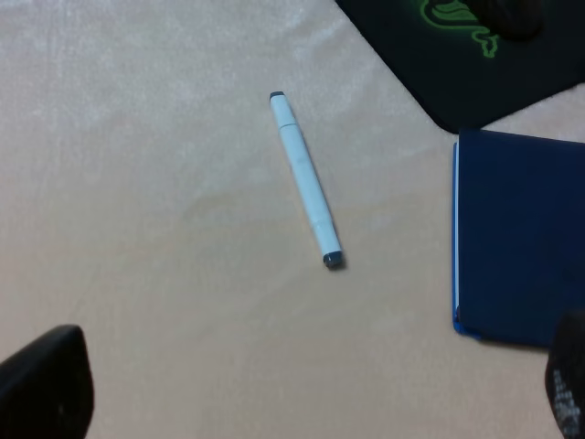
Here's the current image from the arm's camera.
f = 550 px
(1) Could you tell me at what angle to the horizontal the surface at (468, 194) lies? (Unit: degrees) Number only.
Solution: 3
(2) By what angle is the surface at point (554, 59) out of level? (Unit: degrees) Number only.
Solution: 0
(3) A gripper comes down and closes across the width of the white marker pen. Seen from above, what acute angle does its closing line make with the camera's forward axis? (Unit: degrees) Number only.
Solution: 74
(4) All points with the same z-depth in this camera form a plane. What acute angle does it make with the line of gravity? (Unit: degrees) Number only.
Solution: 60
